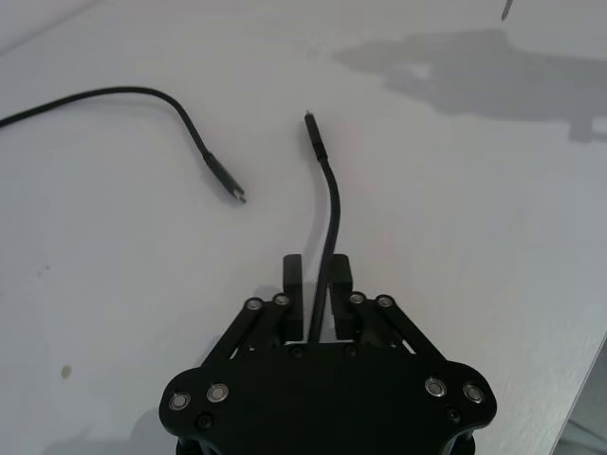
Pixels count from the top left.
(1) Q: distance between the surface at (x=285, y=69) and the surface at (x=341, y=431), in cm? Digits only.
Solution: 26.4
(2) Q: distance between the surface at (x=190, y=71) and the surface at (x=115, y=231), in cm? Digits only.
Solution: 15.6
(3) Q: distance between the surface at (x=26, y=137) and the surface at (x=578, y=90), in cm? Digits only.
Solution: 38.6
(4) Along the viewing direction, how far away is the surface at (x=207, y=394), in cm? Digits only.
Solution: 9.6
(5) Check: the surface at (x=578, y=90) nearer than 13 centimeters to camera?
Solution: no
(6) closest to cam between the surface at (x=115, y=231) and the surface at (x=26, y=137)?
Solution: surface at (x=115, y=231)
(7) Could you estimate how far the surface at (x=190, y=71) is from the camera, in cm? Digits only.
Solution: 30.1
(8) Which of the surface at (x=341, y=431) and the surface at (x=285, y=69) is the camera farther from?
Solution: surface at (x=285, y=69)
